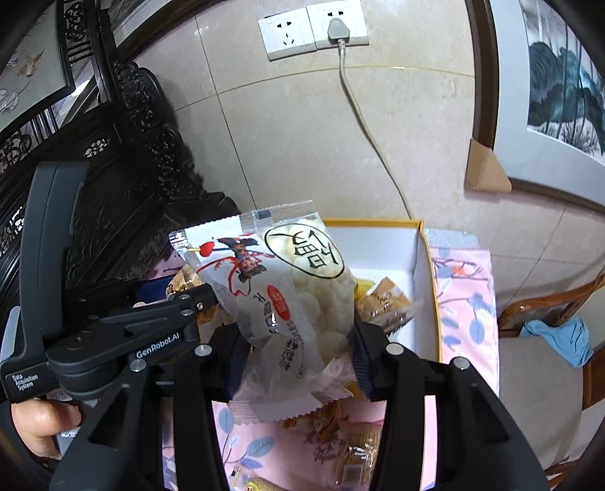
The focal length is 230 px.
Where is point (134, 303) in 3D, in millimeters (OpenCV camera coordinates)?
(-130, 44, 144)

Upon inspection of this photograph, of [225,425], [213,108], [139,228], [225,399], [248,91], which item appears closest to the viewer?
[225,399]

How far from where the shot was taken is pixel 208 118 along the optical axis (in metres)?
0.414

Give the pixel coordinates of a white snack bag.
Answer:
(287, 286)

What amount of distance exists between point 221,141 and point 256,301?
469 millimetres

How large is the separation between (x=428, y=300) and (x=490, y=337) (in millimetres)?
164

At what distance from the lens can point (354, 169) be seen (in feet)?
1.372

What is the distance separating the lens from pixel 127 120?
0.351 meters

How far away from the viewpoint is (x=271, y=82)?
13.06 inches

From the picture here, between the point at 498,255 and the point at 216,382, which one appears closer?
the point at 216,382

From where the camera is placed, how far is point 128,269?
40.7 centimetres

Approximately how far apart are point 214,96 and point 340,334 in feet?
1.578

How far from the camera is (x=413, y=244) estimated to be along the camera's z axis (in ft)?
1.070

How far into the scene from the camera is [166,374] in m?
0.063

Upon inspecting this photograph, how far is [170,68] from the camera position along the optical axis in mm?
330

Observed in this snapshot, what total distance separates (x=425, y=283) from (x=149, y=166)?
59.7 centimetres

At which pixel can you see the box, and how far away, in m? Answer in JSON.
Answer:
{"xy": [423, 286], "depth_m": 0.278}

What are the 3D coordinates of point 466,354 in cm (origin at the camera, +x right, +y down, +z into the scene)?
(24.5, 15.7, 25.0)

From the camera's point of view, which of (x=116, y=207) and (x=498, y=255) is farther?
(x=498, y=255)
